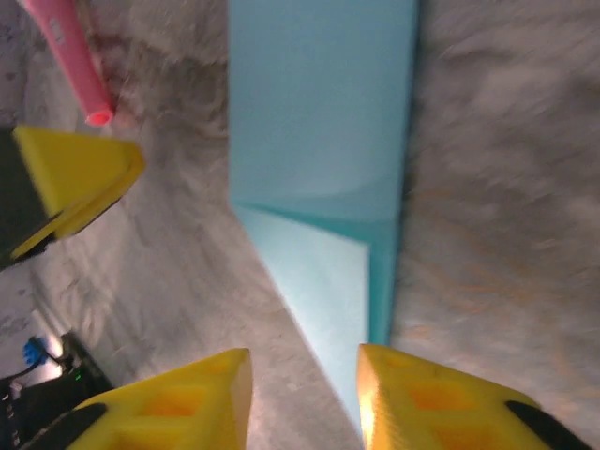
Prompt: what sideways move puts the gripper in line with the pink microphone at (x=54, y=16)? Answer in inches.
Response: 8.5 inches left

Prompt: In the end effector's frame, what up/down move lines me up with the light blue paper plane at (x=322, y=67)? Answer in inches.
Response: 2.6 inches up

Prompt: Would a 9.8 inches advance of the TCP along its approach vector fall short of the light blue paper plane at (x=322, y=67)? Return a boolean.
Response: False

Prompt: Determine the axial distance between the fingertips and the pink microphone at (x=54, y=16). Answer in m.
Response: 0.298 meters

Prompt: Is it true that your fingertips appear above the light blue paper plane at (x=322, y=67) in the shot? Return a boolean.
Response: False

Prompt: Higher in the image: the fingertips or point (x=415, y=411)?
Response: The fingertips

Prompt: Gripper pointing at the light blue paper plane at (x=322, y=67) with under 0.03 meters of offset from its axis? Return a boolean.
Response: False

